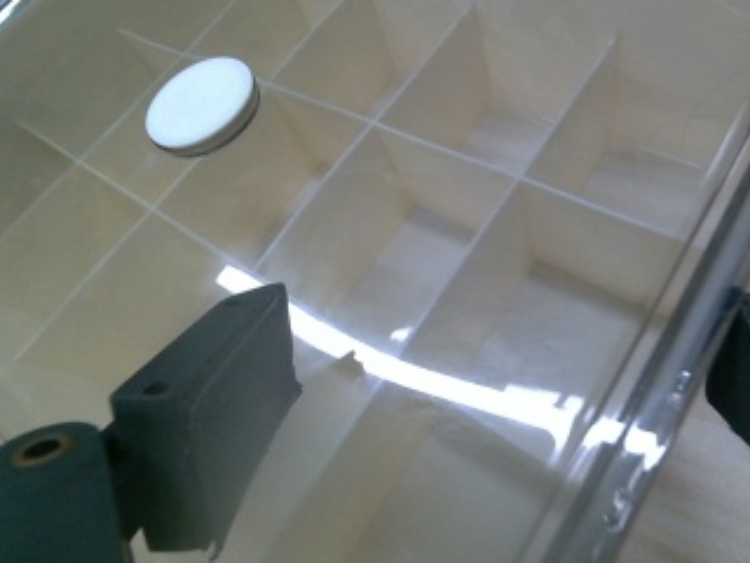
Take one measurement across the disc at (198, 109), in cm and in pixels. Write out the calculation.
Real span: about 3.5 cm
Opposite edges: (147, 135), (256, 80)
Apparent span = sqrt((256 - 147)^2 + (135 - 80)^2) = 122 px
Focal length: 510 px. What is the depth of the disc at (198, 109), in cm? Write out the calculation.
Depth = focal length * real span / apparent span = 510 * 3.5 / 122 = 14.6 cm
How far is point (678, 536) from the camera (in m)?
0.139
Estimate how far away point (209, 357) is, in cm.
6.9
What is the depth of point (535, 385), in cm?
16.4
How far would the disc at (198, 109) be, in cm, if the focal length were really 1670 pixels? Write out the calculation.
Depth = focal length * real span / apparent span = 1670 * 3.5 / 122 = 47.9 cm
